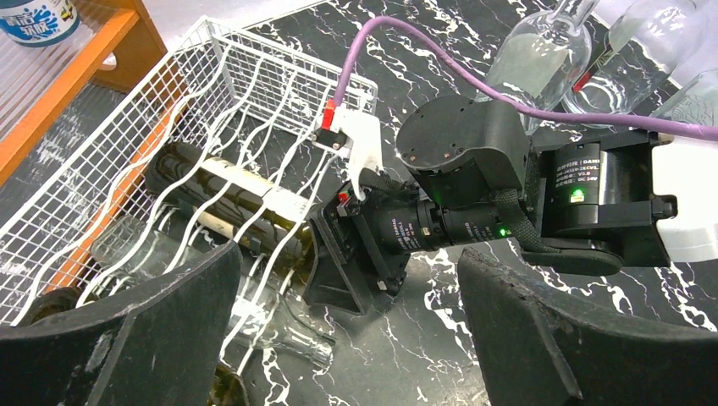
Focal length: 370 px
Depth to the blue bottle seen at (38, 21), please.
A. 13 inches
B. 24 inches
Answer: A. 13 inches
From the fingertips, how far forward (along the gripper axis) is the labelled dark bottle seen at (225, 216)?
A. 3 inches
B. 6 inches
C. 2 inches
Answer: B. 6 inches
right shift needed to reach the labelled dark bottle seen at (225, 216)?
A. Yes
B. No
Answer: B. No
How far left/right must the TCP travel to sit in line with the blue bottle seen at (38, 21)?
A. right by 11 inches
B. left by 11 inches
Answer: B. left by 11 inches
